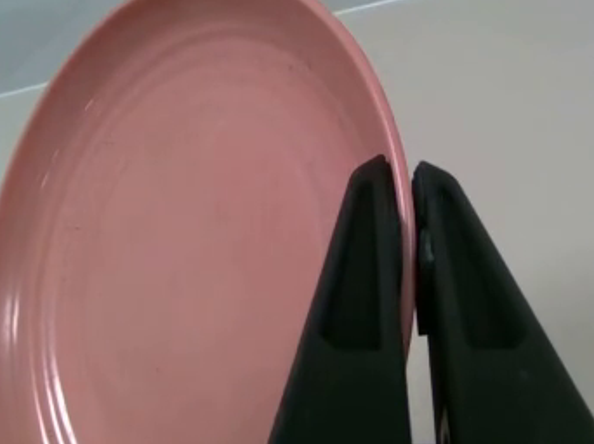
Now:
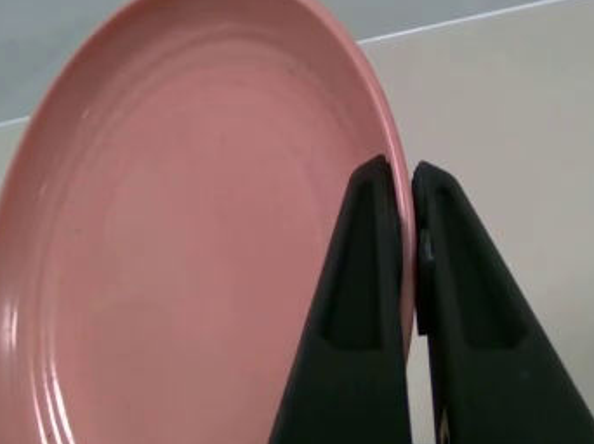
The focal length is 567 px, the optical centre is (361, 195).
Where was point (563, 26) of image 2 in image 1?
out of view
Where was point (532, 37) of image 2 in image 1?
out of view
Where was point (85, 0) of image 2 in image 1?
out of view
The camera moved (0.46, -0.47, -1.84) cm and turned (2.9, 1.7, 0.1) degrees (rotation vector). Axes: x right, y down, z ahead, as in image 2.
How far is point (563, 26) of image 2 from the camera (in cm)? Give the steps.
Same point in image 1: out of view, so can't triangulate
Depth: about 53.7 cm
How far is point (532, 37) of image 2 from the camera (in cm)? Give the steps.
Same point in image 1: out of view, so can't triangulate
Depth: about 54.5 cm
